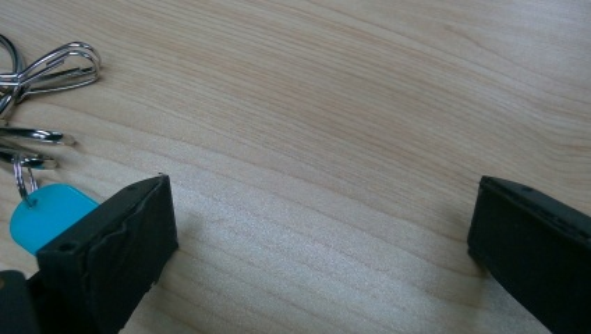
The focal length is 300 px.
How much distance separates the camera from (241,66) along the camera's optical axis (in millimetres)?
130

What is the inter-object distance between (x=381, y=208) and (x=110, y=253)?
7.8 cm

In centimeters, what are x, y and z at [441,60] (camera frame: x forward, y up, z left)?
(13.2, 4.7, -6.4)

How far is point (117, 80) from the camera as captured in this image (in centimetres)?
12.6

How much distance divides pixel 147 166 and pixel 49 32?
0.300 ft

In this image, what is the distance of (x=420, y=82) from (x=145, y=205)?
4.44 inches

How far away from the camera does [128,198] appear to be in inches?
2.73

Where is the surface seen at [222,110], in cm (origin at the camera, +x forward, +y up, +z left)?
(11.9, 2.2, 2.9)

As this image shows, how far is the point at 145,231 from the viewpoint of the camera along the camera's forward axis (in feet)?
0.229

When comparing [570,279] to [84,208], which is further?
[84,208]

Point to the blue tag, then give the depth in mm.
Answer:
(43, 213), 97 mm

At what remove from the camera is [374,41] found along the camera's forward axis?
13.7 cm

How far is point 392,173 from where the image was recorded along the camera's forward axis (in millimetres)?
108

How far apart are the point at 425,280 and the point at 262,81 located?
0.095 m

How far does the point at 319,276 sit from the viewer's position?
0.303ft

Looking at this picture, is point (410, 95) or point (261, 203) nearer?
point (261, 203)

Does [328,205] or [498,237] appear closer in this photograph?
[498,237]

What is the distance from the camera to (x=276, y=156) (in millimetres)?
110
